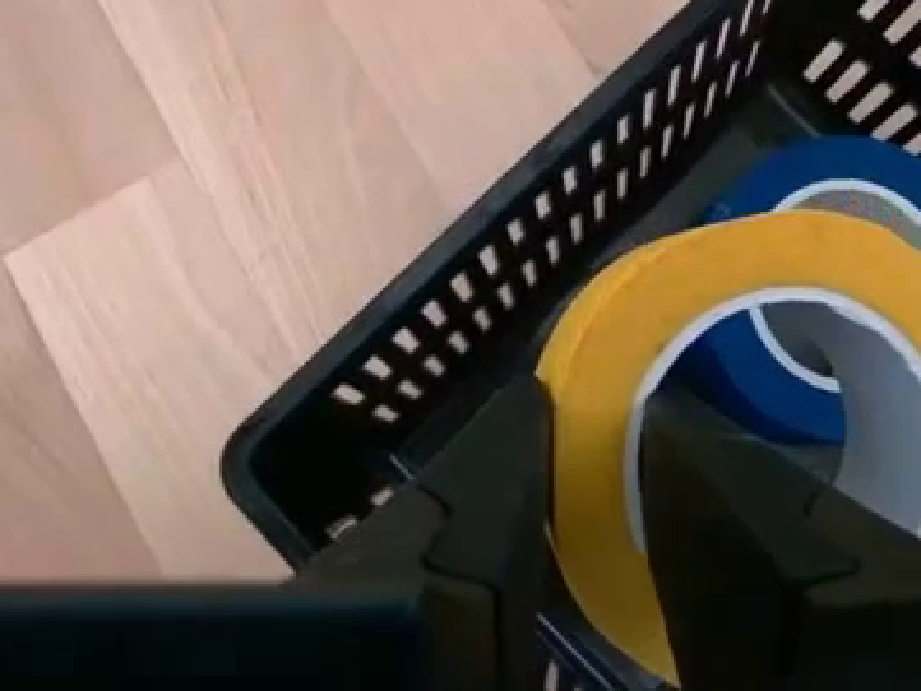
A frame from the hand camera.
Suppose a toy car drives from the blue tape @ (861, 161) straight to the photo's right side. Does it have to cross the middle of the photo?
1) yes 2) no

2) no

For someone standing behind the camera and looking the same way, is the blue tape @ (861, 161) to their left or right?
1) left 2) right

2) right

